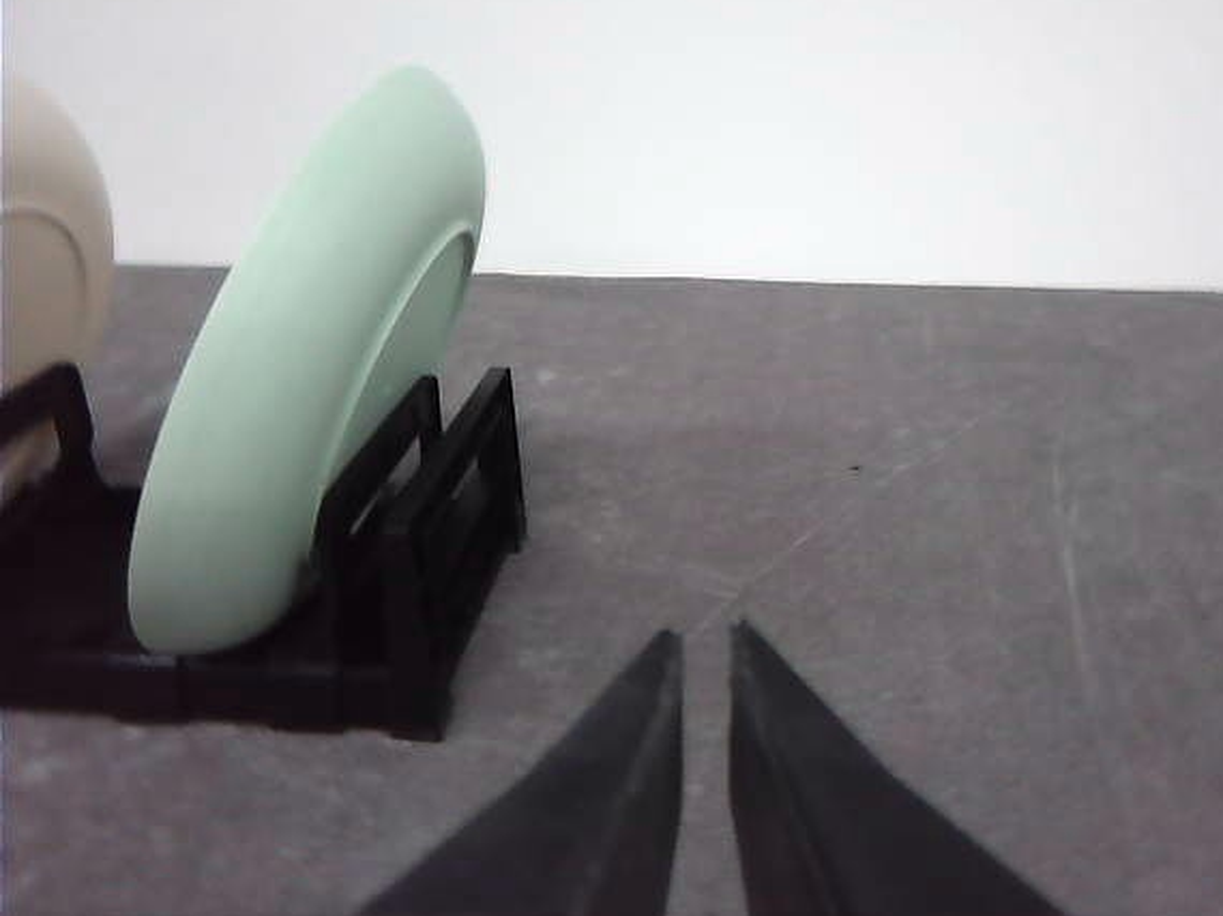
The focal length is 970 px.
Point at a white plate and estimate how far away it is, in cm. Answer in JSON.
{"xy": [48, 239], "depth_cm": 33.9}
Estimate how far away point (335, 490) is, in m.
0.27
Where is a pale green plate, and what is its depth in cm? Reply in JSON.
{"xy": [303, 391], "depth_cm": 23.7}
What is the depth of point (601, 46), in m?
0.67
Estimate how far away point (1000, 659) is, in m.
0.34
